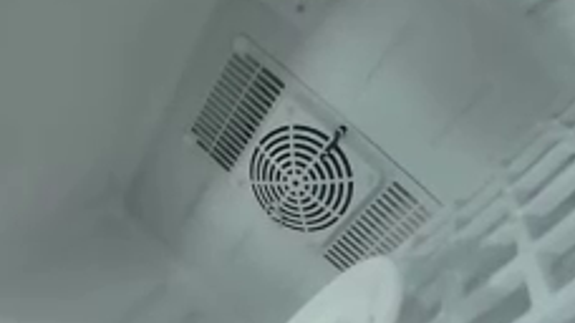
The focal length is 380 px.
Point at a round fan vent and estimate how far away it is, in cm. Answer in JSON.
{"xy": [291, 172], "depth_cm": 26.8}
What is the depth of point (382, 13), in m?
0.217
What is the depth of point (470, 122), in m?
0.225
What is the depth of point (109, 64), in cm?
21.3
